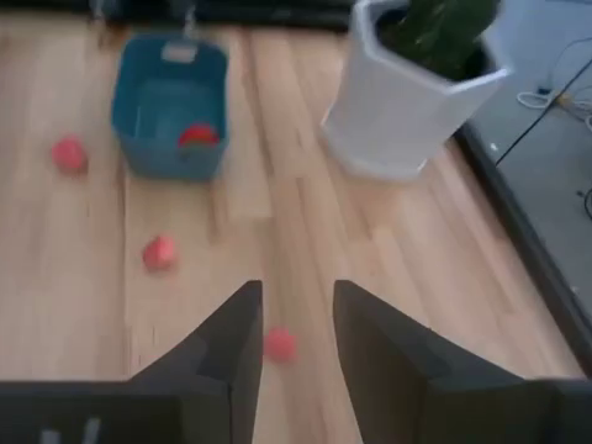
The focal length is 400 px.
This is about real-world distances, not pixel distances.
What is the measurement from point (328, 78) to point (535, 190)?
64.72 inches

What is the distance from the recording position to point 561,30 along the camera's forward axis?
2777mm

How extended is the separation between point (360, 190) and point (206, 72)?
8.38 inches

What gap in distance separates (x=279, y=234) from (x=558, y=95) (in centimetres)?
251.9

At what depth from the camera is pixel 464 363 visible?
65 mm

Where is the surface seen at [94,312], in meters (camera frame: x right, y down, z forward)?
(-0.154, 0.069, 0.293)

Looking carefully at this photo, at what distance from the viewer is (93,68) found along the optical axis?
1.430 feet

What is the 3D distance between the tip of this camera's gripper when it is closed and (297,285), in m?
0.242

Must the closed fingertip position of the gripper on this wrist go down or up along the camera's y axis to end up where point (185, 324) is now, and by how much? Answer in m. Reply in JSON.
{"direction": "down", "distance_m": 0.061}

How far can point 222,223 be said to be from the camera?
0.365 m

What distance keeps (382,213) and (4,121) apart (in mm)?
386

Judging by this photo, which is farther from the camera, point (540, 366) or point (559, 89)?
point (559, 89)

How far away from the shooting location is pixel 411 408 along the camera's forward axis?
0.213 ft

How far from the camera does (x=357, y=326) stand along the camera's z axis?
0.287ft

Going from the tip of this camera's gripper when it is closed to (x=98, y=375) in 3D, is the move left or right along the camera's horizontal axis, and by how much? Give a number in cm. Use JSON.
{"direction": "left", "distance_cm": 14.1}

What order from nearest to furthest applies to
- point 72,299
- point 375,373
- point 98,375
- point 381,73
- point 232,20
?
1. point 375,373
2. point 98,375
3. point 72,299
4. point 381,73
5. point 232,20

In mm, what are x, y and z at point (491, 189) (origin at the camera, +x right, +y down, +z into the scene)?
(216, -36, 461)

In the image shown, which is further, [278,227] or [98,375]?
[278,227]

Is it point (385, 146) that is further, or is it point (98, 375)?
point (385, 146)

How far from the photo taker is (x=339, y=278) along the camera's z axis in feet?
1.192

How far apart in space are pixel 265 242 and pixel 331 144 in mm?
142

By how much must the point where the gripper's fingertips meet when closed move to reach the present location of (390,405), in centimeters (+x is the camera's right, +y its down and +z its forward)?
(1.5, 1.3, -3.7)

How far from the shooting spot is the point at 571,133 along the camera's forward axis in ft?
7.059

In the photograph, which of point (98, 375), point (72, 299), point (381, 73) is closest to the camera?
point (98, 375)

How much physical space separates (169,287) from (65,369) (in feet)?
0.303

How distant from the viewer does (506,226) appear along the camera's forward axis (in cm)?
44.5

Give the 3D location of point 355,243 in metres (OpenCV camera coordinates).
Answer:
(0.056, 0.021, 0.389)
